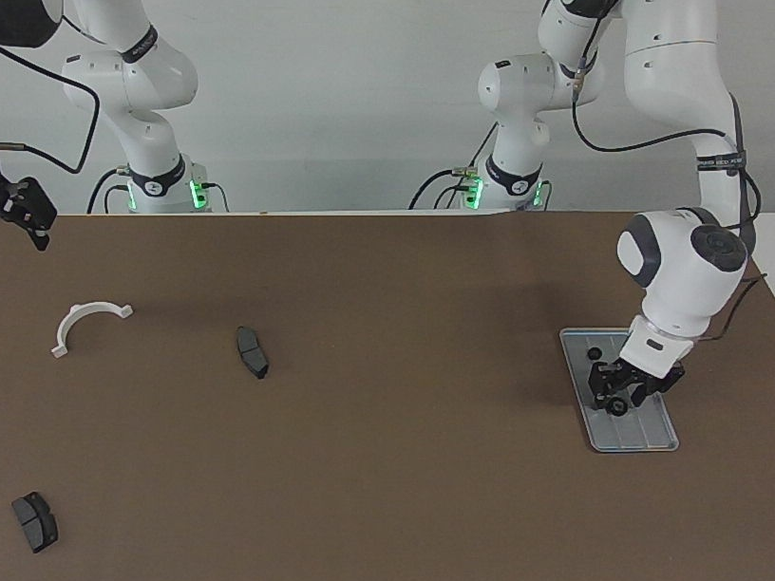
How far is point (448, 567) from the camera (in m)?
0.830
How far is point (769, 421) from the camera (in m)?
0.981
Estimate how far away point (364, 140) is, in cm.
185.2
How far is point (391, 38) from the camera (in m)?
1.581
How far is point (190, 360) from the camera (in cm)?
102.7
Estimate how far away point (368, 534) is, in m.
0.857
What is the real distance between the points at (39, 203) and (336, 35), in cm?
116.4
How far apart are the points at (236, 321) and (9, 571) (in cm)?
51.7
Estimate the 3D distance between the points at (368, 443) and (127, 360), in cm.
44.6
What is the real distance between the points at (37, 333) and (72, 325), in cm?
6.3
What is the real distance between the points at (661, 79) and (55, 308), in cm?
104.2
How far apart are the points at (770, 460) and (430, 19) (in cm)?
128.1
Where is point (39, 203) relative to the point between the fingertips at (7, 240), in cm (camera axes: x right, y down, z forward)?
7.5, -3.2, -6.7
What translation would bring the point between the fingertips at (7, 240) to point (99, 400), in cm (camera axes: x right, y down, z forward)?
0.7, 23.0, 25.5
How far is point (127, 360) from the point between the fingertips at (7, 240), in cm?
34.8
